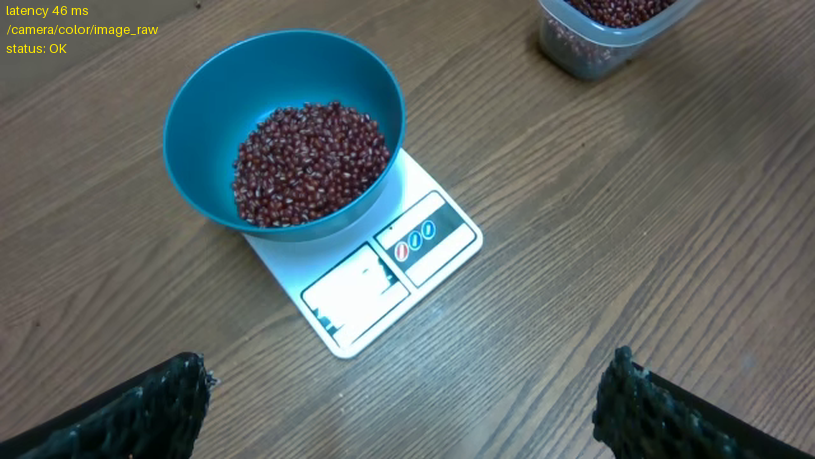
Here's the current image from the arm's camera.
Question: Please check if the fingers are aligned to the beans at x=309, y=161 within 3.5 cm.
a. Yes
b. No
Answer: b. No

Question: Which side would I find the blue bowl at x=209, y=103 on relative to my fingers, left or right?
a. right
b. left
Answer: b. left

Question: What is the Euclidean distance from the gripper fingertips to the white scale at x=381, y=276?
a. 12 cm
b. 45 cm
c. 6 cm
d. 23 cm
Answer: d. 23 cm

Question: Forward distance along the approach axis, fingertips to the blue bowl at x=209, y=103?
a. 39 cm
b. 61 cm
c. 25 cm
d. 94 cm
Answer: c. 25 cm

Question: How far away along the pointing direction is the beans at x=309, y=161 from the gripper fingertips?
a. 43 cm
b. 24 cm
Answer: b. 24 cm

